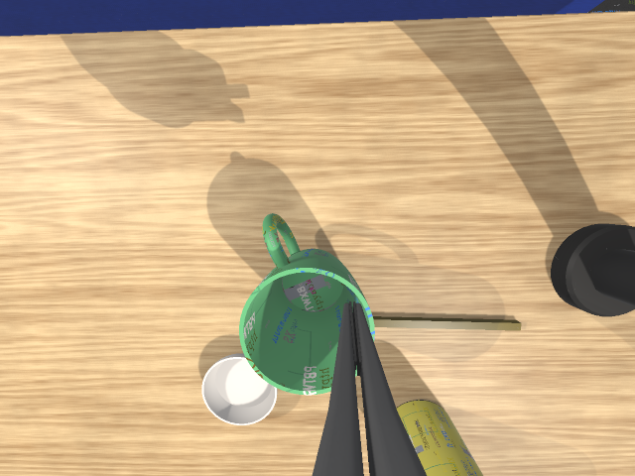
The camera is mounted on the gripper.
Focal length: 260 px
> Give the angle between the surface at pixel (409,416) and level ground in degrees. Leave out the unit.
90
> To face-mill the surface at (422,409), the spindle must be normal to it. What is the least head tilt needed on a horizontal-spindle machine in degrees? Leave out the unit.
0
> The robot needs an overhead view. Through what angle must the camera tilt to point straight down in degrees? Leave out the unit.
8
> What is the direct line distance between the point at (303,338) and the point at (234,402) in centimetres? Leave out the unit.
13.7
